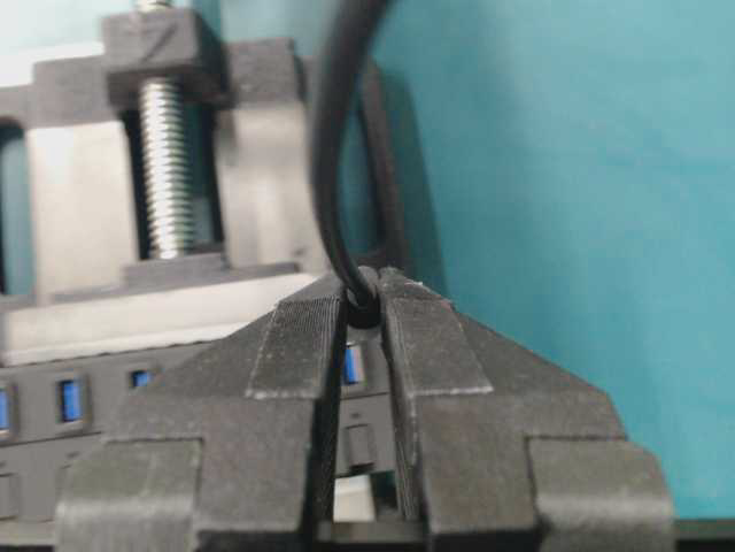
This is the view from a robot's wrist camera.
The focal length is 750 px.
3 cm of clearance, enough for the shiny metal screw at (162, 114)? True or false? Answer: True
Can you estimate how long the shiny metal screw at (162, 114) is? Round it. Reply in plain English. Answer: Judging from the image, the shiny metal screw at (162, 114) is about 6 cm long.
